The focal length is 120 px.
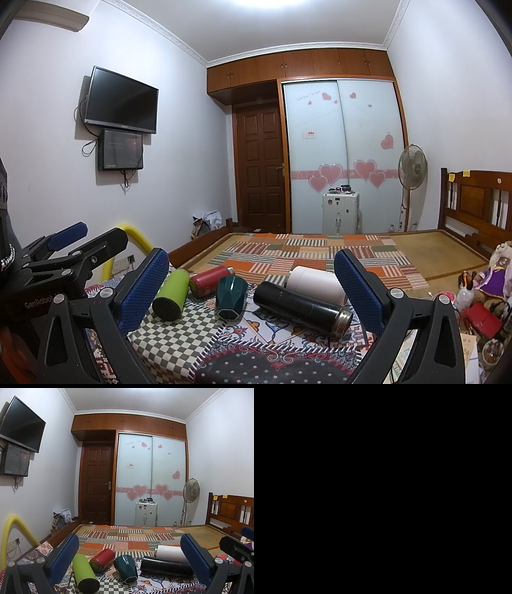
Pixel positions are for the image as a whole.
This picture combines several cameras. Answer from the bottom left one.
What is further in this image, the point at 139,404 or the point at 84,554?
the point at 139,404

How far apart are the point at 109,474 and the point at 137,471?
0.825m

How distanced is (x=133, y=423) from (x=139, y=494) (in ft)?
4.859

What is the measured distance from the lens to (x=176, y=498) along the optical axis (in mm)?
2381

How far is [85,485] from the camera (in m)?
2.906

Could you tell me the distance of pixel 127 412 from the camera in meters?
2.245

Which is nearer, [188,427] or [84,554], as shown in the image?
[84,554]

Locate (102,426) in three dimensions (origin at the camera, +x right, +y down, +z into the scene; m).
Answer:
(-0.509, -1.353, 2.262)

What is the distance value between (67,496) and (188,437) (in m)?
2.967

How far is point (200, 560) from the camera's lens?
66mm

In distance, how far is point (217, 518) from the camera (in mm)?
1368

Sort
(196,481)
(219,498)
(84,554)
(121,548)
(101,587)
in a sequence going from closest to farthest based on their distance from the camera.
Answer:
(101,587)
(84,554)
(121,548)
(219,498)
(196,481)

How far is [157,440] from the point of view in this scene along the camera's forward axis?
2.353 m

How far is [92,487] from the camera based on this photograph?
291.4cm

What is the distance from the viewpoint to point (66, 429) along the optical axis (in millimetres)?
2006

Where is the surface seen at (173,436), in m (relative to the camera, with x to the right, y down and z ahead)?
(0.993, -1.193, 2.340)

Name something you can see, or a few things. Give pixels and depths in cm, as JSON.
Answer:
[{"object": "green tumbler", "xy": [85, 572], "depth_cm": 27.6}, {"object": "white tumbler", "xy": [170, 552], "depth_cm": 39.6}, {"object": "fan", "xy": [191, 490], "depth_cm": 186.2}, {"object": "black flask", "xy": [166, 566], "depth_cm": 33.4}, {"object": "dark teal faceted cup", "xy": [126, 569], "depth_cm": 32.3}, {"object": "red flask", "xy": [102, 559], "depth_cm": 38.2}]

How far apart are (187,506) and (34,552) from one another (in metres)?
2.413
